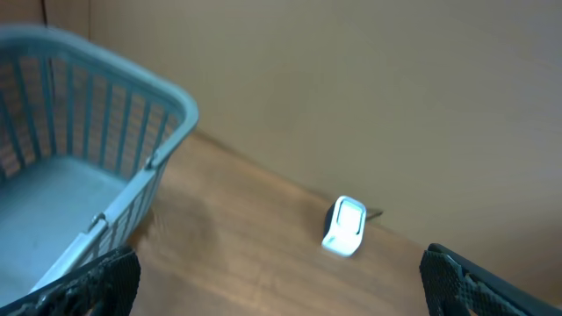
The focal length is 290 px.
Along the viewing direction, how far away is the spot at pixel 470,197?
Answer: 74.2 cm.
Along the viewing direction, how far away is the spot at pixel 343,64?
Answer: 61.0 cm.
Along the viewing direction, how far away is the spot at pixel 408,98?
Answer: 62.4 cm.
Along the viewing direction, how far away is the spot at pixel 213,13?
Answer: 60.6 cm.
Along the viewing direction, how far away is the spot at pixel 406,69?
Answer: 58.8 cm.
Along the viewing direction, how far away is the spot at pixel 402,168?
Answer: 73.6 cm.
